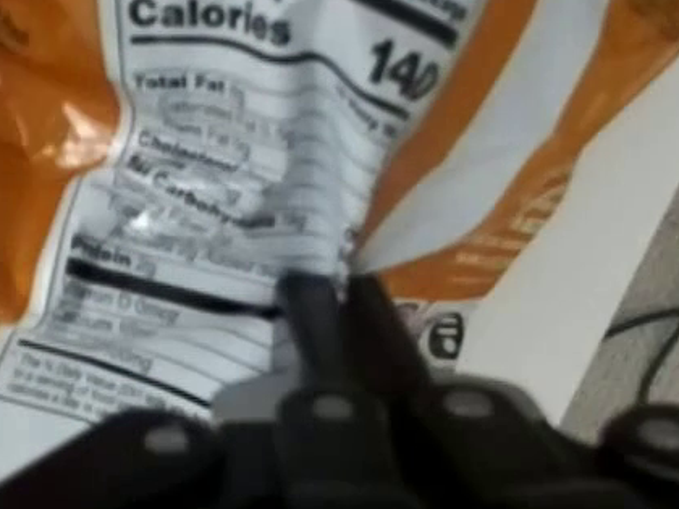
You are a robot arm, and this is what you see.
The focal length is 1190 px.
Operator: Is it the case that the spot at <665, 382> is closer to the camera than the orange snack bag seen at <10, 79>? Return JSON.
Robot: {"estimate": false}
Operator: The spot at <356, 479> vs the spot at <406, 7>, which is nearer the lens? Return JSON.
Robot: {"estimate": "spot at <356, 479>"}
Operator: Measure the straight-line distance from the spot at <497, 244> to the spot at <5, 260>. In inches, please. Return JSON.
Robot: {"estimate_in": 2.7}
